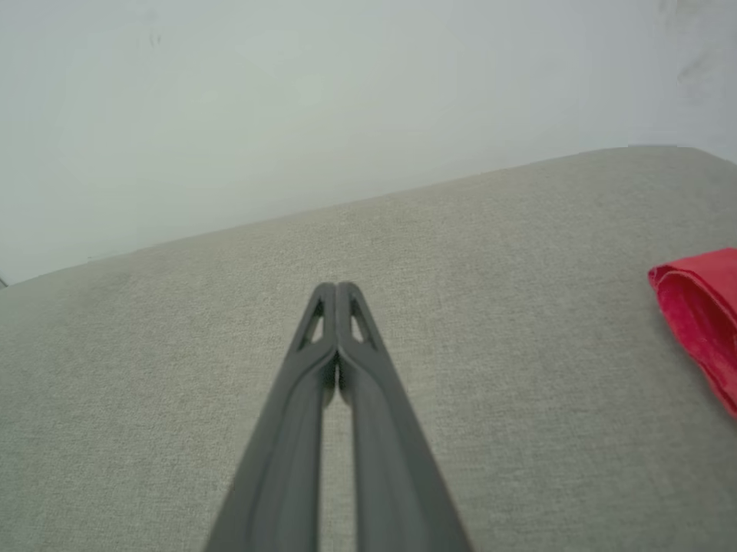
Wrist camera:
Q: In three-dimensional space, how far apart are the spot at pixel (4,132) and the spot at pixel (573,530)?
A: about 93.4 cm
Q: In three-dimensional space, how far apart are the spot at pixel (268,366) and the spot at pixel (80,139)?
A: about 62.0 cm
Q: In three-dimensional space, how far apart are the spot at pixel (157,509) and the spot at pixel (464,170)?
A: about 60.5 cm
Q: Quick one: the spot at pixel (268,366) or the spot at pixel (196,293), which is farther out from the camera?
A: the spot at pixel (196,293)
